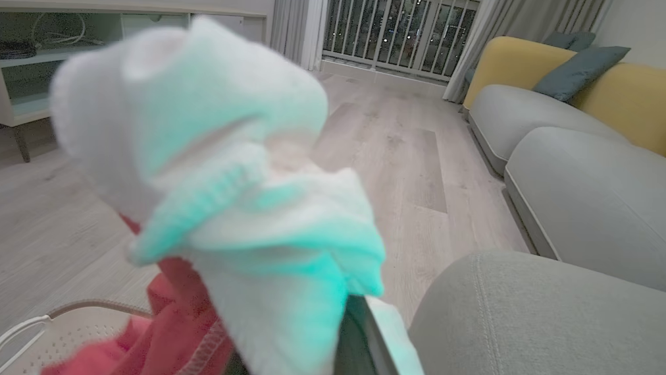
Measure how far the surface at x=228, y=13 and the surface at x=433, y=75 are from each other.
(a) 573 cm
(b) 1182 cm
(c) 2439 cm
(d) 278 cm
d
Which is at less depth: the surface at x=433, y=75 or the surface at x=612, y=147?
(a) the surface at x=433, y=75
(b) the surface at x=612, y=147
b
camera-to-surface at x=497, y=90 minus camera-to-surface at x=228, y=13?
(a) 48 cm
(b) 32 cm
b
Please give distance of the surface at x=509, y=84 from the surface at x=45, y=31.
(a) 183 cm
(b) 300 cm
b
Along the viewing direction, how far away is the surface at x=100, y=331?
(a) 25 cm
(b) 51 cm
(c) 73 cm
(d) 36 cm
b
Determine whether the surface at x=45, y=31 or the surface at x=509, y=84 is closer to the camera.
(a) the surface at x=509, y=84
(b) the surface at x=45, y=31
b
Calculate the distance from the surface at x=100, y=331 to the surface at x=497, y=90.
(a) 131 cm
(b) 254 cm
b
